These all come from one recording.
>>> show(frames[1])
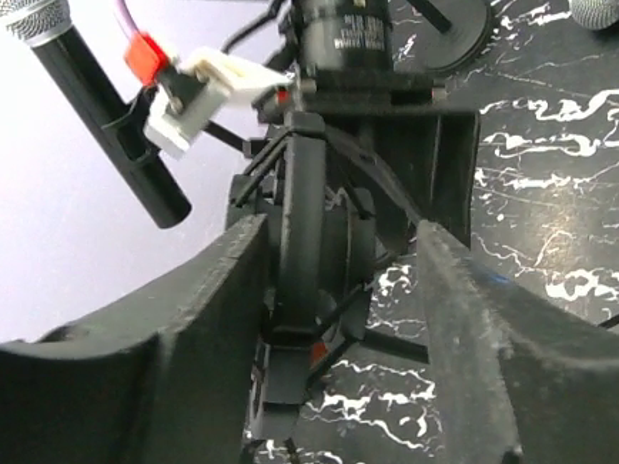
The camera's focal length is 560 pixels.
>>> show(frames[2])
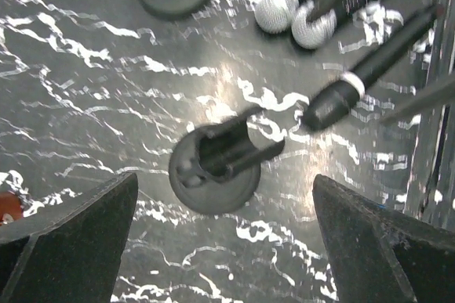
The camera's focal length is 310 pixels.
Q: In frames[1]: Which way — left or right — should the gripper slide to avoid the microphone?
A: right
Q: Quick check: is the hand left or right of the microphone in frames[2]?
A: left
